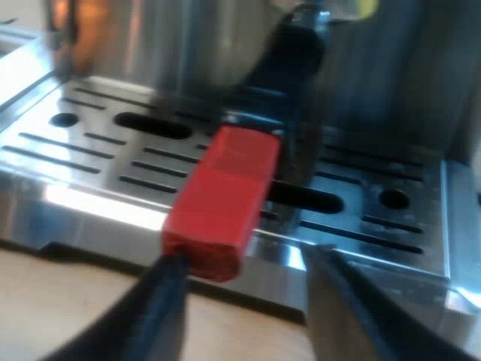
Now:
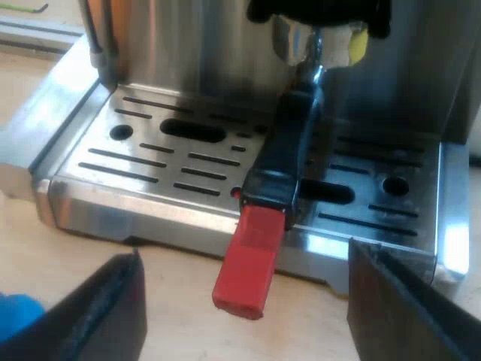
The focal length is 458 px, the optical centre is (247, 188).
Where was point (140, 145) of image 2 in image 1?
[84, 134]
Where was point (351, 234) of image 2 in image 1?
[340, 247]
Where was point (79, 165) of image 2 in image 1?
[2, 148]
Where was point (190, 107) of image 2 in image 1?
[156, 104]
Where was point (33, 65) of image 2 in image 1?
out of view
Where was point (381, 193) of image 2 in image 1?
[376, 205]
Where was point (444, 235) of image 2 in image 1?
[455, 258]
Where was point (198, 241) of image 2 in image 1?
[142, 248]
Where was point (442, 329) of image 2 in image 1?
on the gripper
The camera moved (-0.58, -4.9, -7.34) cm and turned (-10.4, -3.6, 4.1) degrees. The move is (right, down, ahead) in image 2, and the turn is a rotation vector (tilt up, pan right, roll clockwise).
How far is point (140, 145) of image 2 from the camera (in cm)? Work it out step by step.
Same point in image 1: (84, 134)
Lens distortion: small
With the camera's turn undone = (84, 134) rotated by (10.4, 3.6, -4.1) degrees = (104, 60)
Shift in y = 60 - 145 = -85 px
Pixels from centre = 60 - 188 = -128 px
Depth = (focal length * move down - pixels from centre * move ahead) / shift = (458 * (-4.9) - (-128) * (-7.34)) / (-85) = (-2244.2 - 939.52) / (-85) = -3183.72 / (-85) = 37.5 cm
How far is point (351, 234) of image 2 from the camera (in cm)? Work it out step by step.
Same point in image 1: (340, 247)
Lens distortion: small
With the camera's turn undone = (340, 247) rotated by (10.4, 3.6, -4.1) degrees = (371, 156)
Shift in y = 156 - 234 = -78 px
Pixels from centre = 156 - 188 = -32 px
Depth = (focal length * move down - pixels from centre * move ahead) / shift = (458 * (-4.9) - (-32) * (-7.34)) / (-78) = (-2244.2 - 234.88) / (-78) = -2479.08 / (-78) = 31.8 cm
